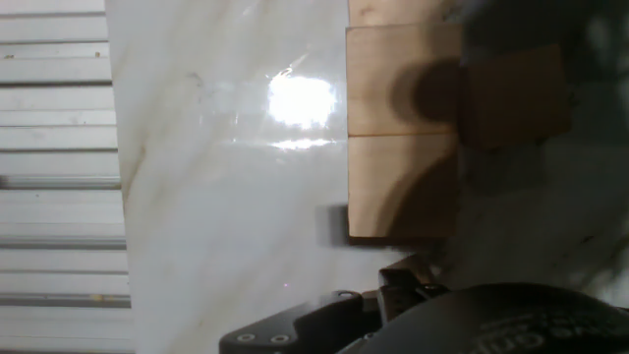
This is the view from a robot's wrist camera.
How far apart, point to point, are the surface at (x=504, y=17) and the surface at (x=569, y=261)? I need it in centimetres.
Answer:
Taking depth into account, the surface at (x=504, y=17) and the surface at (x=569, y=261) are 16.8 cm apart.
Judging by depth only, is the surface at (x=417, y=127) nearer to the viewer than the surface at (x=569, y=261)? Yes or no?
Answer:
yes
How far is the surface at (x=501, y=37) from me, looking through this camera? I need it in centimetres.
Answer:
The surface at (x=501, y=37) has a depth from the camera of 28.6 cm.
the depth at the surface at (x=538, y=144)? I need it in centimetres.
Answer:
The z-distance from the camera to the surface at (x=538, y=144) is 29.5 cm.
Give me the range from the camera to the surface at (x=609, y=258). I need it in centimetres.
Answer:
Looking through the camera, the surface at (x=609, y=258) is about 30.2 cm away.
What distance is the surface at (x=241, y=17) from the camera at? I need it in centimetres.
Answer:
The surface at (x=241, y=17) is at a depth of 29.4 cm.
What's the range from the camera to the surface at (x=504, y=17)? I need it in centimetres.
Answer:
The surface at (x=504, y=17) lies at roughly 28.4 cm from the camera.
